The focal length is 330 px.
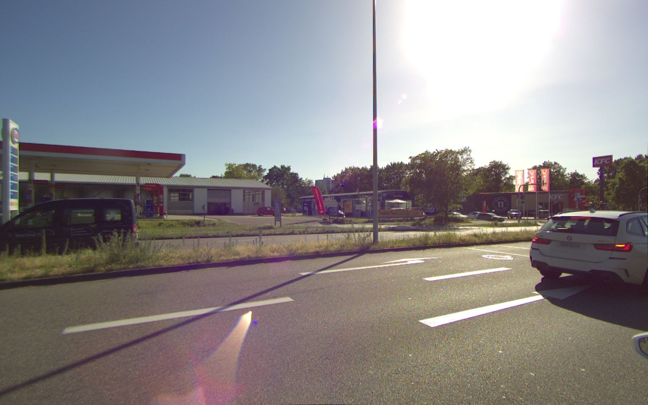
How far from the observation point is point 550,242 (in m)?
6.32

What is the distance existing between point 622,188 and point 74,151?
84907mm

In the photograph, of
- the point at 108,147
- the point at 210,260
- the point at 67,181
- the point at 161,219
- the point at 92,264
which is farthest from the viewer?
the point at 67,181

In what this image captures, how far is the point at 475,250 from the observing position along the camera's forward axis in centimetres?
1108

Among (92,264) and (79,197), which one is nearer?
(92,264)

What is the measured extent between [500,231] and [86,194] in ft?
172

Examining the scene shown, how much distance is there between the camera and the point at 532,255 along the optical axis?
649cm

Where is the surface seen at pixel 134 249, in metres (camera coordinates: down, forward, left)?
(1.00, 7.70, 4.45)

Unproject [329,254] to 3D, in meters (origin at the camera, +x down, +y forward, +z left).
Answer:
(1.38, 9.69, -0.08)

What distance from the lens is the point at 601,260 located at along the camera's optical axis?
560 centimetres

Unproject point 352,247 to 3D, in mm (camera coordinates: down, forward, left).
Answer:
(1291, 10563, -812)

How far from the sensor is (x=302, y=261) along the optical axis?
28.4 feet

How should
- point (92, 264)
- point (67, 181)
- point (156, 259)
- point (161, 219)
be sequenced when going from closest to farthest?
1. point (92, 264)
2. point (156, 259)
3. point (161, 219)
4. point (67, 181)

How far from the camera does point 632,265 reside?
5622 millimetres

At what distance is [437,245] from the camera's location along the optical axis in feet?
39.8

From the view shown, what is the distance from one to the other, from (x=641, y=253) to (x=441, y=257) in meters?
4.35

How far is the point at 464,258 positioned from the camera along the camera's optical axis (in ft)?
30.5

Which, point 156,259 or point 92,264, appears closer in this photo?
point 92,264

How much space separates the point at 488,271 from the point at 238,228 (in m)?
17.2

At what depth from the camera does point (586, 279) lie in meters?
6.82

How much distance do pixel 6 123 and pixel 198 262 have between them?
19.8 m

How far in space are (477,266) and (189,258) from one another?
6995mm

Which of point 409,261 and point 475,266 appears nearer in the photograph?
point 475,266
